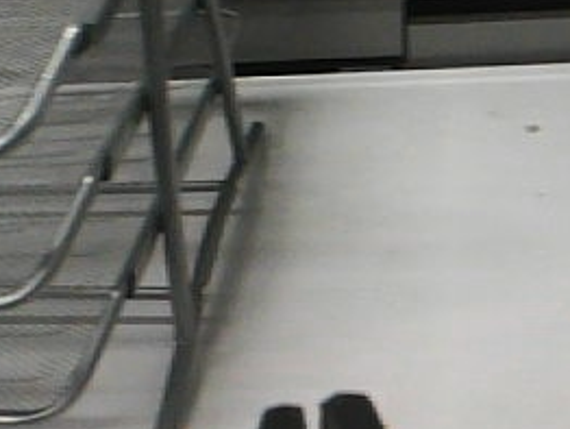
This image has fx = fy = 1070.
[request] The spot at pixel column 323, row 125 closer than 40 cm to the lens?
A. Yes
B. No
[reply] B.
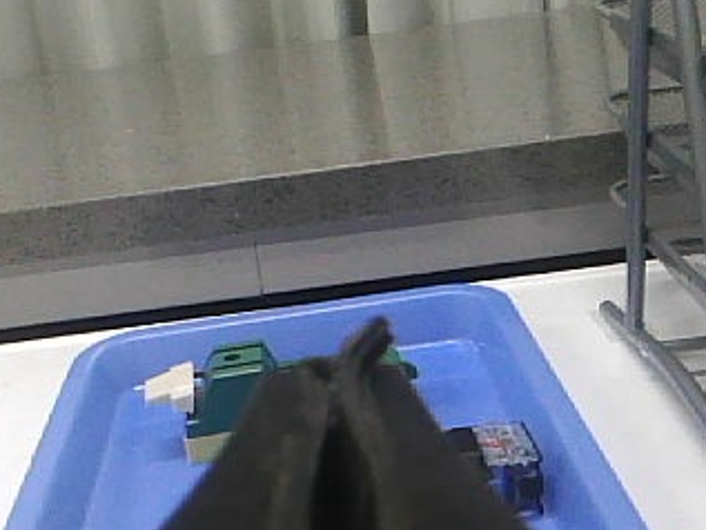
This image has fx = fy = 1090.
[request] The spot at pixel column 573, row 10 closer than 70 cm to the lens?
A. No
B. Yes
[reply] A.
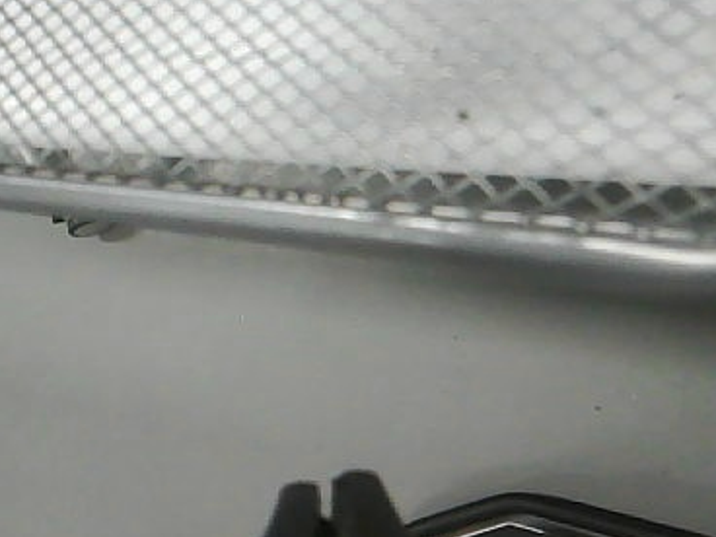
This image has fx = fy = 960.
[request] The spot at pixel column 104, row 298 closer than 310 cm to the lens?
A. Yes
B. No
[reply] A.
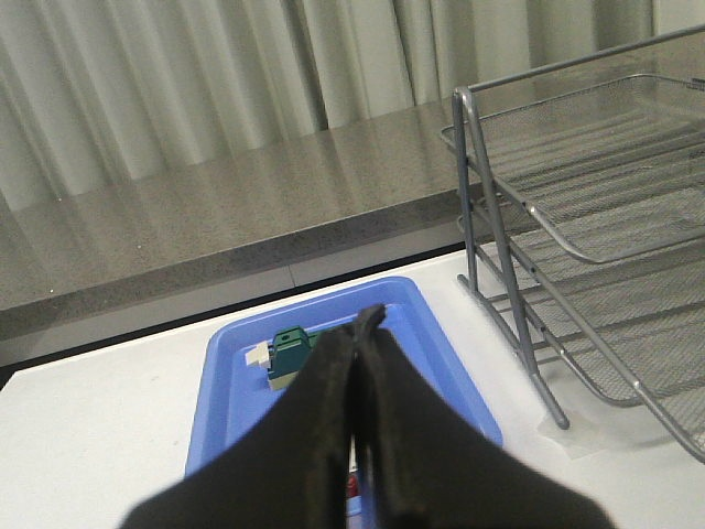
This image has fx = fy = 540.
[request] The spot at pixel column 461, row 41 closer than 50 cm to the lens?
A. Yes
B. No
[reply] B.
